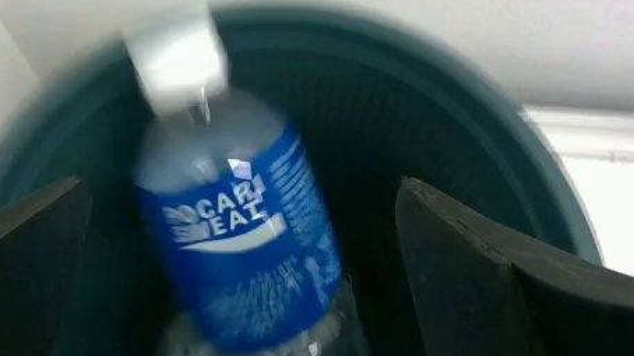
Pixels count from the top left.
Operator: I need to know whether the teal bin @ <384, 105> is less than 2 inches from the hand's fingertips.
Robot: no
